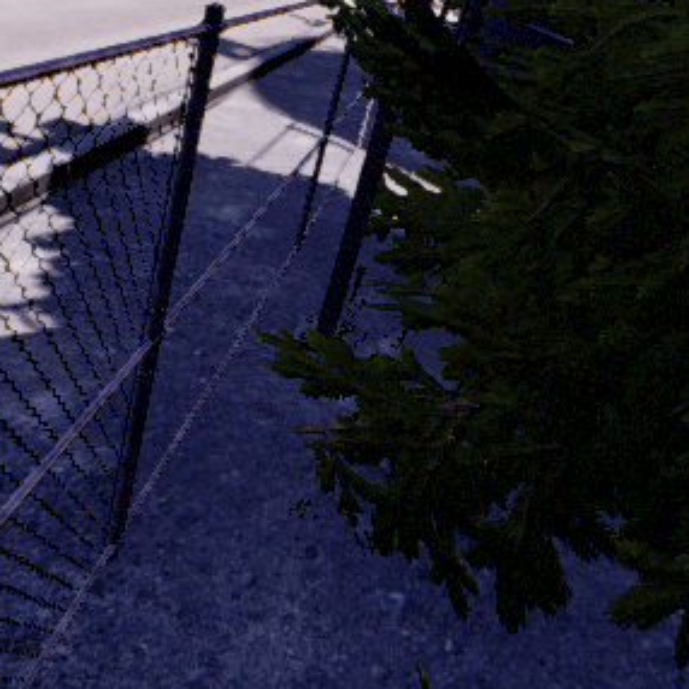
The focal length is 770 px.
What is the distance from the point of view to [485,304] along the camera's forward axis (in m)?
5.36

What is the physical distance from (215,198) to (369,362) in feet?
20.7

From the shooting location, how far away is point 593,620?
5.24 metres

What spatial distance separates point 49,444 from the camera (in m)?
5.43

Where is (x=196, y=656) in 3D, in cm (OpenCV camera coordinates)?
(-77, 163, 431)

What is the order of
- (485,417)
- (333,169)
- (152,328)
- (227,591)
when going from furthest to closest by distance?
(333,169)
(227,591)
(485,417)
(152,328)

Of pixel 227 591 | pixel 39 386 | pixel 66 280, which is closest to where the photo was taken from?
pixel 227 591

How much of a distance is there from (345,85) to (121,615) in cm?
1780

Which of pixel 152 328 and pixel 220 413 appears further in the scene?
pixel 220 413

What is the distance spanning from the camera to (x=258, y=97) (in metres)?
16.9

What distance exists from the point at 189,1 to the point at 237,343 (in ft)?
71.7

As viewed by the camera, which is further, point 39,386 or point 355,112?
point 355,112

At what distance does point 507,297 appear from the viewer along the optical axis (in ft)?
15.0

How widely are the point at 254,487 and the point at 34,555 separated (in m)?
1.47

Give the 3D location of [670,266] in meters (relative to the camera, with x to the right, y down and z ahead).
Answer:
(1.83, -0.45, 4.16)

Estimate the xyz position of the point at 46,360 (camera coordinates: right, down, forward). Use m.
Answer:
(-2.30, 0.08, 6.27)

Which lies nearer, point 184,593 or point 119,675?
point 119,675

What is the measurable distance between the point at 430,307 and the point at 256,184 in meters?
6.55

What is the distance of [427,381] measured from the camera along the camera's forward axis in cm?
451

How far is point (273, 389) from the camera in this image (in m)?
6.66

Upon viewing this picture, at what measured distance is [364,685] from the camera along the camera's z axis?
4.41 m

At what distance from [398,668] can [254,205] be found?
6992 millimetres

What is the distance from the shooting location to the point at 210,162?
39.6ft
